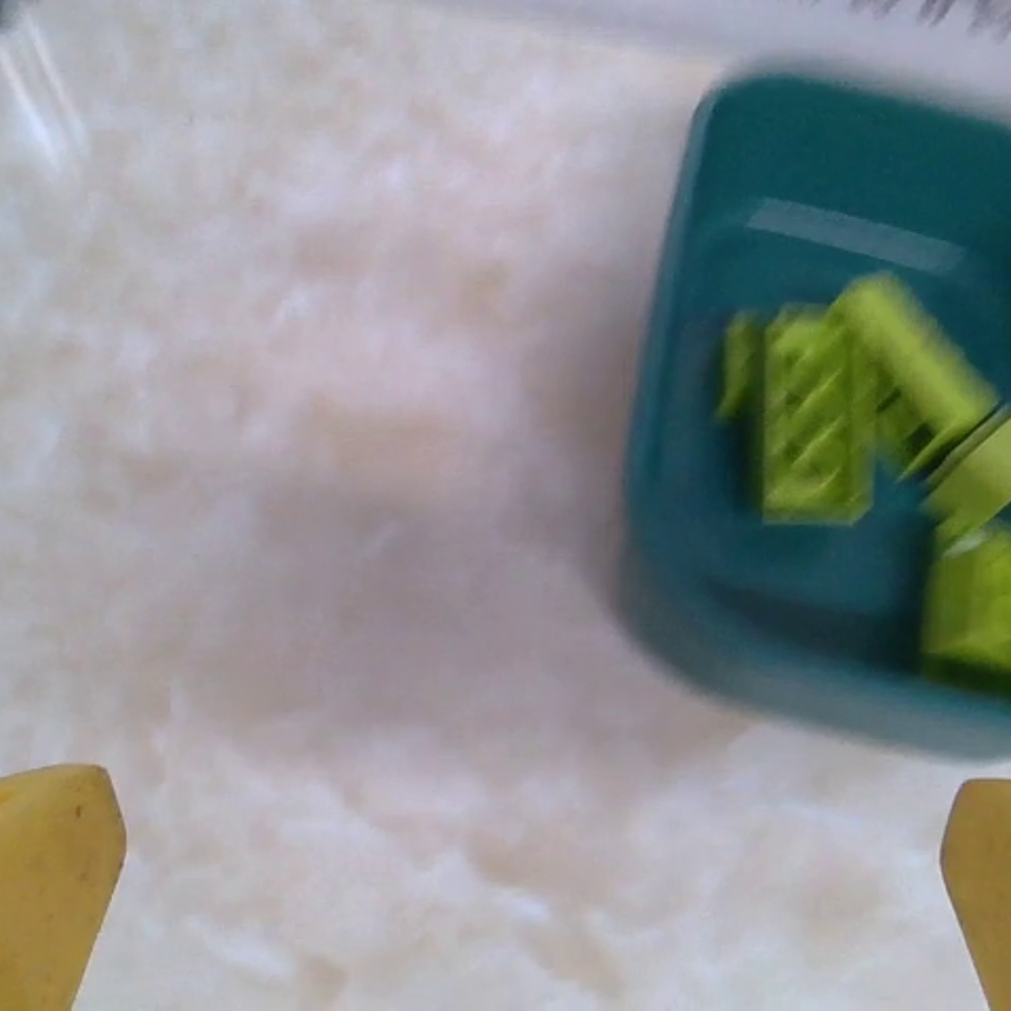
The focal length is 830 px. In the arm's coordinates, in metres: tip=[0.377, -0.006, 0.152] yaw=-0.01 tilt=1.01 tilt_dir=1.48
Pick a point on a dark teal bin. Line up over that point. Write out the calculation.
Dark teal bin: pixel (820, 184)
Spot straight below the gripper: (459, 929)
Offset right in the image ≈ 0.128 m
Offset up in the image ≈ 0.267 m
Image right, in the arm's axes = (cos(yaw), sin(yaw)) = (cos(-0.01), sin(-0.01)) = (1.000, -0.010)
Image up, in the arm's axes = (-sin(yaw), cos(yaw)) = (0.010, 1.000)
Move = offset right × image right + offset up × image up = 0.128 × (1.000, -0.010) + 0.267 × (0.010, 1.000) = (0.131, 0.266) m
Target = tip + move = (0.377, -0.006) + (0.131, 0.266) = (0.508, 0.260) m
Length of the move = √(0.131² + 0.266²) = 0.297 m
Already lined up (within 0.02 m)? 0.297 ≥ 0.02, so no
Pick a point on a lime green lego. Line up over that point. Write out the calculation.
Lime green lego: pixel (936, 399)
Spot straight below the gripper: (459, 929)
Offset right in the image ≈ 0.148 m
Offset up in the image ≈ 0.158 m
Image right, in the arm's axes = (cos(yaw), sin(yaw)) = (cos(-0.01), sin(-0.01)) = (1.000, -0.010)
Image up, in the arm's axes = (-sin(yaw), cos(yaw)) = (0.010, 1.000)
Move = offset right × image right + offset up × image up = 0.148 × (1.000, -0.010) + 0.158 × (0.010, 1.000) = (0.150, 0.157) m
Target = tip + move = (0.377, -0.006) + (0.150, 0.157) = (0.527, 0.151) m
Length of the move = √(0.150² + 0.157²) = 0.217 m
Already lined up (within 0.02 m)? 0.217 ≥ 0.02, so no
